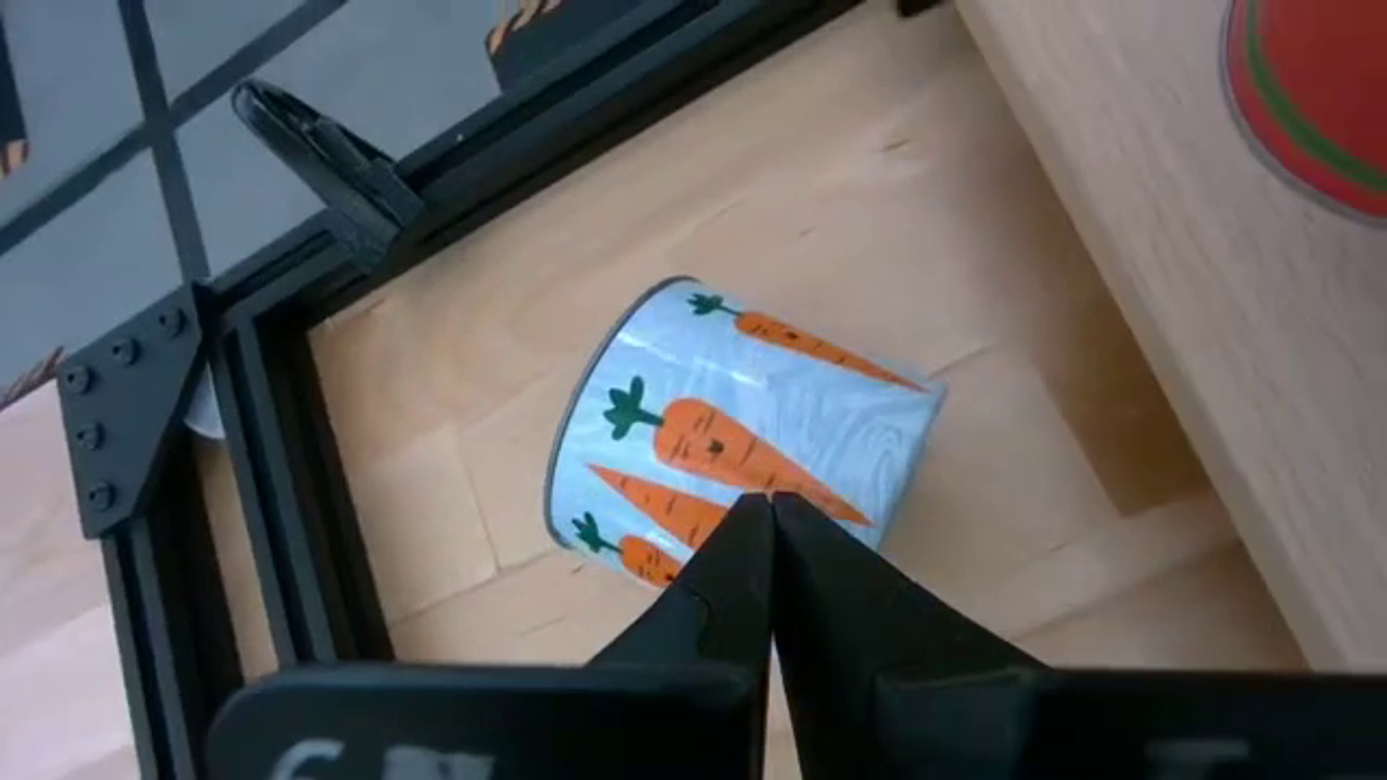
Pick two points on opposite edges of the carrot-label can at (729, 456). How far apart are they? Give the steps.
Real size ≈ 6.0 cm
Endpoints: (575, 391), (888, 523)
Size in pixels = sqrt((888 - 575)^2 + (523 - 391)^2) = 340 px
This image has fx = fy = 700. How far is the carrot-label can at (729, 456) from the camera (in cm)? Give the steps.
Depth = focal length * real size / size in pixels = 700 * 6.0 / 340 = 12.4 cm
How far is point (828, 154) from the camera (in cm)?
19.0
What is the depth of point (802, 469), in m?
0.118
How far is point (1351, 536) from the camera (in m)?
0.110
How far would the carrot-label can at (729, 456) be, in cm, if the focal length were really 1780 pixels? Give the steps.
Depth = focal length * real size / size in pixels = 1780 * 6.0 / 340 = 31.4 cm
